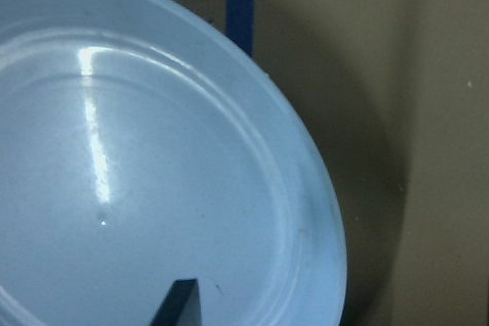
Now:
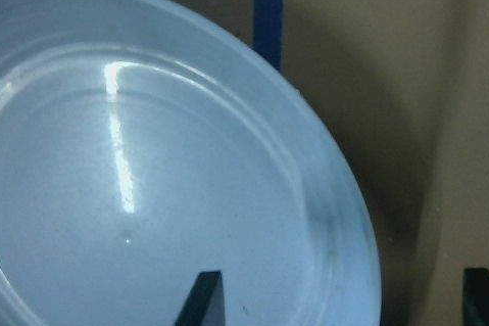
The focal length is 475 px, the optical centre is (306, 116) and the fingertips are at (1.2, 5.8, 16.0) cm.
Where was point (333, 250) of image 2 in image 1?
[303, 228]
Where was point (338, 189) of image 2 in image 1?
[307, 171]
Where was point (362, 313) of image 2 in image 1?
[330, 287]
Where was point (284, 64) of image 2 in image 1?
[255, 49]
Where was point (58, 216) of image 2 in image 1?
[34, 199]
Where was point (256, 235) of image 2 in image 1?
[229, 215]
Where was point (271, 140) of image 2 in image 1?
[243, 123]
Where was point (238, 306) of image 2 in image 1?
[212, 284]
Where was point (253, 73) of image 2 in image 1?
[226, 58]
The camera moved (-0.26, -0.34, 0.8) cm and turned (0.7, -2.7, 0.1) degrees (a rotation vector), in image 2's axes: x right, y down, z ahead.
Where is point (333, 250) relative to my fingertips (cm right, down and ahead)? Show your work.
Match in image 1: (303, 228)
Lens distortion: small
Without the rotation = (303, 228) rotated by (-0.7, 2.7, -0.1) degrees = (326, 234)
Shift in y = 234 − 250 = -16 px
Pixels from centre = 234 − 116 = 118 px
Depth = (focal length × move down − pixels from centre × move ahead) ÷ shift = (475 × (-0.34) − 118 × 0.8) ÷ (-16) = (-161.5 − 94.4) ÷ (-16) = -255.9 ÷ (-16) = 16.0 cm
Right of the camera = (x − centre x) × depth ÷ focal length = (333 − 306) × 16.0 ÷ 475 = 0.9 cm
Down from the camera = (y − centre y) × depth ÷ focal length = (250 − 116) × 16.0 ÷ 475 = 4.5 cm
From the fingertips = (right, down, depth) − fingertips = (0.9, 4.5, 16.0) − (1.2, 5.8, 16.0) = (-0.3, -1.3, 0.0) cm
Would closing now pinch that exact spot? maybe
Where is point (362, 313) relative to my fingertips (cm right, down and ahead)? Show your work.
Match in image 1: (330, 287)
Lens distortion: small
Without the rotation = (330, 287) rotated by (-0.7, 2.7, -0.1) degrees = (353, 294)
Shift in y = 294 − 313 = -19 px
Pixels from centre = 294 − 116 = 178 px
Depth = (focal length × move down − pixels from centre × move ahead) ÷ shift = (475 × (-0.34) − 178 × 0.8) ÷ (-19) = (-161.5 − 142.4) ÷ (-19) = -303.9 ÷ (-19) = 16.0 cm
Right of the camera = (x − centre x) × depth ÷ focal length = (362 − 306) × 16.0 ÷ 475 = 1.9 cm
Down from the camera = (y − centre y) × depth ÷ focal length = (313 − 116) × 16.0 ÷ 475 = 6.6 cm
From the fingertips = (right, down, depth) − fingertips = (1.9, 6.6, 16.0) − (1.2, 5.8, 16.0) = (0.7, 0.8, 0.0) cm
Would closing now pinch that exact spot? yes
